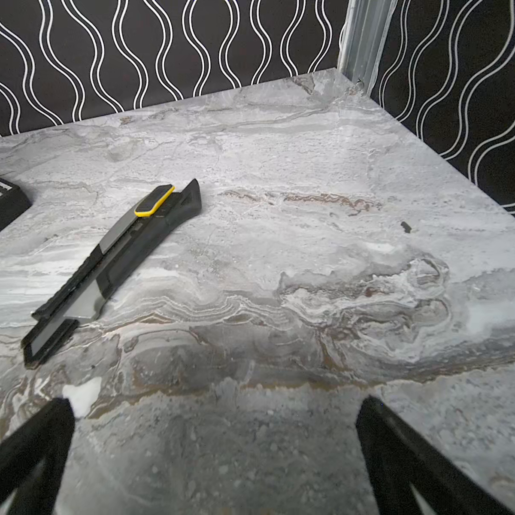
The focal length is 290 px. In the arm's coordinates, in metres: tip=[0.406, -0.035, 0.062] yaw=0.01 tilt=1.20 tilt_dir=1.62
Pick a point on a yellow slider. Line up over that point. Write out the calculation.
Yellow slider: at (155, 200)
Where the gripper would land: (231, 449)
Gap right in the image ≈ -0.052 m
Gap up in the image ≈ 0.140 m
Image right, in the arm's axes = (cos(yaw), sin(yaw)) = (cos(0.01), sin(0.01)) = (1.000, 0.010)
Image up, in the arm's axes = (-sin(yaw), cos(yaw)) = (-0.010, 1.000)
Move = gap right × image right + gap up × image up = -0.052 × (1.000, 0.010) + 0.140 × (-0.010, 1.000) = (-0.053, 0.139) m
New position = tip + move = (0.406, -0.035) + (-0.053, 0.139) = (0.353, 0.104) m
Length of the move = √((-0.053)² + 0.139²) = 0.149 m
Already lined up (within 0.02 m)? 0.149 ≥ 0.02, so no
